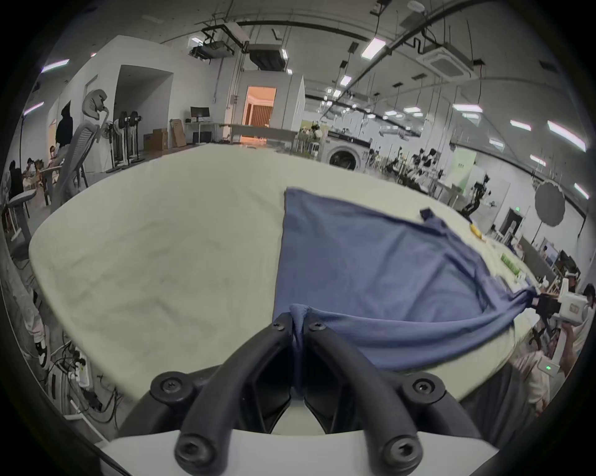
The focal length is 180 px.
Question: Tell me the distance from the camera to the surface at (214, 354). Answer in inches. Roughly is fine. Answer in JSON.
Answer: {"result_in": 5}

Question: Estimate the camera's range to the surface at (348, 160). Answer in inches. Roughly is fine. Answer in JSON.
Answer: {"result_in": 83}

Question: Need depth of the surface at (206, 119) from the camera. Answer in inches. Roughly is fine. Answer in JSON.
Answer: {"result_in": 177}

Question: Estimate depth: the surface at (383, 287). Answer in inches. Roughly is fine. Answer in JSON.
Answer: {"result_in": 8}

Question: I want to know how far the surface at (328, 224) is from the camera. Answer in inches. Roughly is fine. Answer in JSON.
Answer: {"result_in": 13}

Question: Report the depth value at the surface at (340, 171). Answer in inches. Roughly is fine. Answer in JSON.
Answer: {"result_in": 36}

